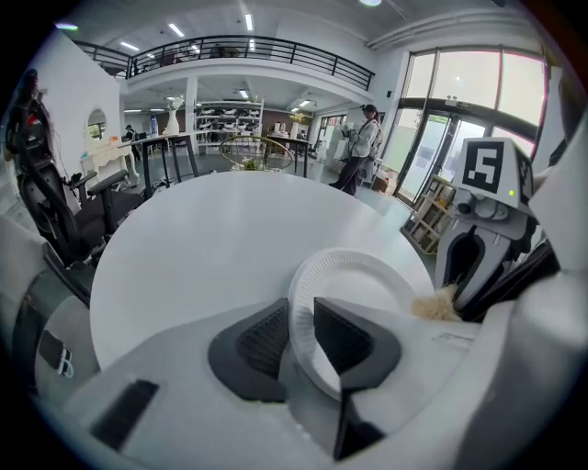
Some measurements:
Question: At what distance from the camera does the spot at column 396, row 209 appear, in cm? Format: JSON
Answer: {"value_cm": 223}

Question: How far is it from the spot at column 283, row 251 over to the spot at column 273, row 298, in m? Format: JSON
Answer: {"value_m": 0.06}

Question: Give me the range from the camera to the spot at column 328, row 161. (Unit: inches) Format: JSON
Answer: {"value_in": 145}

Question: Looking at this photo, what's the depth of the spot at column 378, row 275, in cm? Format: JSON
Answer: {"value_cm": 14}

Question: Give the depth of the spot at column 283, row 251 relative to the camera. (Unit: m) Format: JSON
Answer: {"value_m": 0.16}

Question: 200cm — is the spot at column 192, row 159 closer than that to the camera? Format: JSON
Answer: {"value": true}

